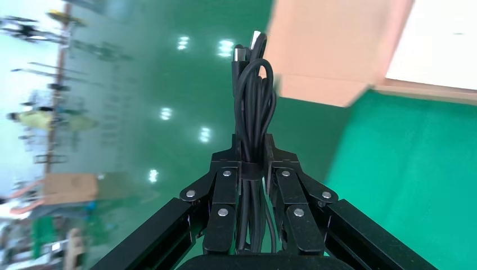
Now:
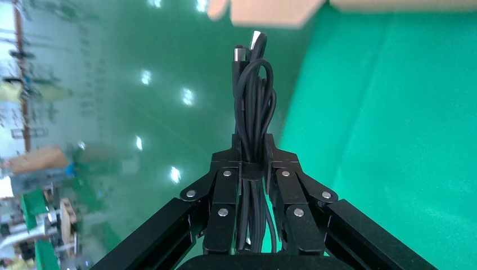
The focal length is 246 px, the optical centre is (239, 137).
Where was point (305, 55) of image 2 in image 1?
[346, 128]
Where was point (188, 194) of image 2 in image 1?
on the gripper
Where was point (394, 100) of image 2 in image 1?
[435, 179]
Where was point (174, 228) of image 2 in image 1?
on the gripper
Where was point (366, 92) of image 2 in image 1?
[406, 168]
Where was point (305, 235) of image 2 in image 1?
on the gripper
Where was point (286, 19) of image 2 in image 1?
[331, 97]
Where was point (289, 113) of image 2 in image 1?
[328, 178]
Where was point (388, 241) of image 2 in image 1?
on the gripper
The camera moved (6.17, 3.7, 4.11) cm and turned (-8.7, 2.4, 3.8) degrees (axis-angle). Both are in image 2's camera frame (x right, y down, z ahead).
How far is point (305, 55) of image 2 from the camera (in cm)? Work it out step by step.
Match in image 1: (346, 128)
Lens distortion: small
Corrected for the turn = (346, 128) rotated by (8.7, -2.4, -3.8) degrees = (334, 84)
Shift in x = 334 - 305 = 29 px
Pixels from centre = 334 - 239 = 95 px
Depth = (focal length × move right - pixels from centre × move ahead) / shift = (246 × 6.17 - 95 × 4.11) / 29 = (1517.82 - 390.45) / 29 = 1127.37 / 29 = 38.9 cm
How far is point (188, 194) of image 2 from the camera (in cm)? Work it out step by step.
Match in image 1: it moves with the camera, so can't triangulate
Depth by eye ≈ 10.9 cm
